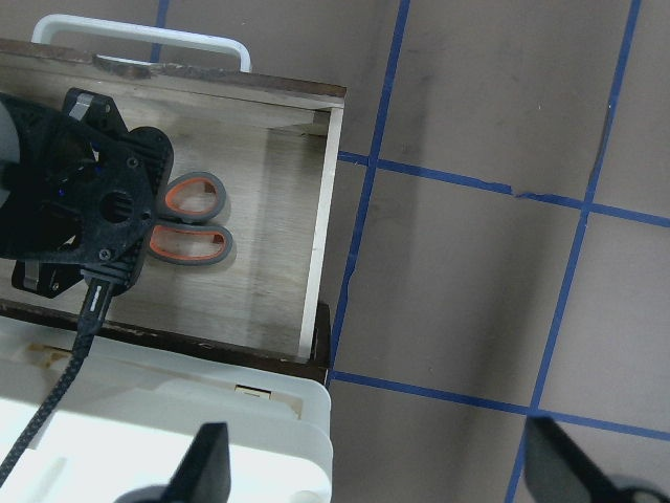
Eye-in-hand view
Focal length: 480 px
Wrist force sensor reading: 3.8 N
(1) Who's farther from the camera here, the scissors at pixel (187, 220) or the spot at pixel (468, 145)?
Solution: spot at pixel (468, 145)
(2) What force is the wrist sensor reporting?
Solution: 3.8 N
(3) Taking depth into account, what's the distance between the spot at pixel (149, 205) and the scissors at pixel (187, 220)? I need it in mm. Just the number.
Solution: 161
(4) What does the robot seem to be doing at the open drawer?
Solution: Reaching into it, perhaps to pick up or put down an item
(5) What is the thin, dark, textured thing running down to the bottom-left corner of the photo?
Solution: A black cable
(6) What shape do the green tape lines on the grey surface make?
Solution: A grid, but the lines are blue, not green.
